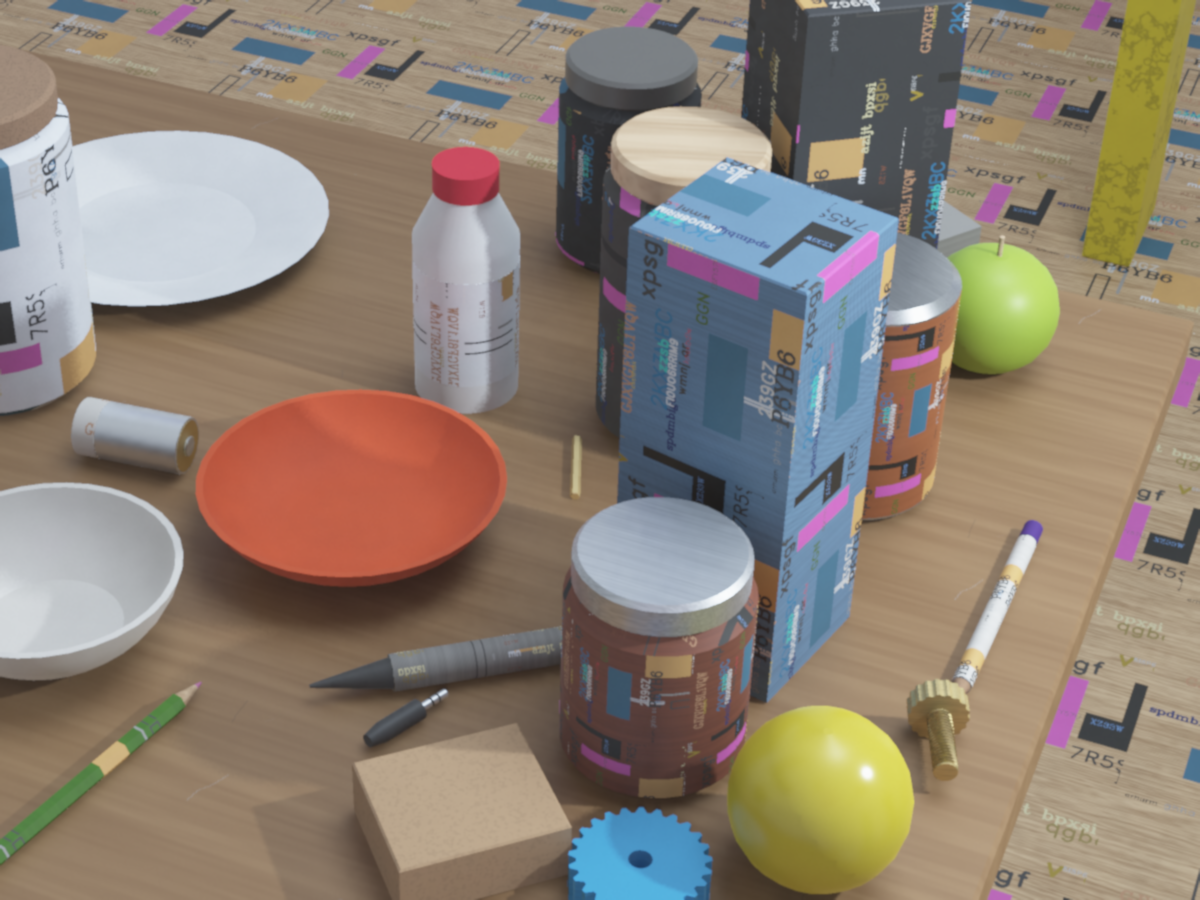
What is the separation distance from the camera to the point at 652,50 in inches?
44.66

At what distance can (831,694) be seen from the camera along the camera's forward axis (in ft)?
3.035

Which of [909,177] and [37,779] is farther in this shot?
[909,177]

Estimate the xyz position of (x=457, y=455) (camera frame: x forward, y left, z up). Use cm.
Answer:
(102.0, 6.3, -0.2)

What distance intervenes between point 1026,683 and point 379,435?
30.6cm

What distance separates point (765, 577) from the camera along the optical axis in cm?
88.4

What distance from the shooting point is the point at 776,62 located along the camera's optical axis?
1000 millimetres

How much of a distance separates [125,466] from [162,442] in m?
0.030

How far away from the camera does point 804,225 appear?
84.2 cm

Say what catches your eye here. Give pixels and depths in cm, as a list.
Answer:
- marker [453,662]: 91.4 cm

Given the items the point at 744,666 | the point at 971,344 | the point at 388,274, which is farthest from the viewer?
the point at 388,274

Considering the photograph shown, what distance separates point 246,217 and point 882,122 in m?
0.369

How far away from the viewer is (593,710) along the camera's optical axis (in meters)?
0.852

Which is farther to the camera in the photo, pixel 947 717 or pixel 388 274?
pixel 388 274

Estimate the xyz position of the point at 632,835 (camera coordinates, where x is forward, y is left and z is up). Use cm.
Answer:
(83.6, -1.2, -13.9)

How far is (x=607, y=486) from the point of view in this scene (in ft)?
3.382

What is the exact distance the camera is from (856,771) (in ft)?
2.630

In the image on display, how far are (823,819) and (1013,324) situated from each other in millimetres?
353
